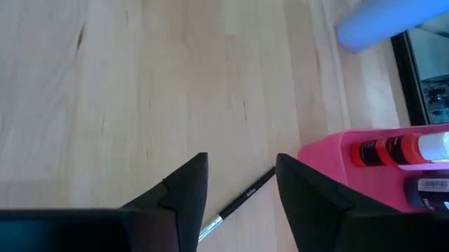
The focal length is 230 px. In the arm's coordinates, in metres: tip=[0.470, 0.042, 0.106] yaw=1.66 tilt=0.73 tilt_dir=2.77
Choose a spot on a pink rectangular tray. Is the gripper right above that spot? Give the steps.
Pink rectangular tray: pixel (337, 164)
Going straight down, the gripper lands at: (188, 175)
Error right in the picture ≈ 0.125 m
Error up in the picture ≈ 0.010 m
Picture right, in the arm's axes = (cos(yaw), sin(yaw)) = (cos(1.66), sin(1.66)) = (-0.089, 0.996)
Picture up, in the arm's axes = (-sin(yaw), cos(yaw)) = (-0.996, -0.089)
Move = error right × picture right + error up × picture up = 0.125 × (-0.089, 0.996) + 0.010 × (-0.996, -0.089) = (-0.021, 0.124) m
New position = tip + move = (0.470, 0.042) + (-0.021, 0.124) = (0.449, 0.166) m
Distance to move = √((-0.021)² + 0.124²) = 0.126 m
Lined up (within 0.02 m)? 0.126 ≥ 0.02, so no
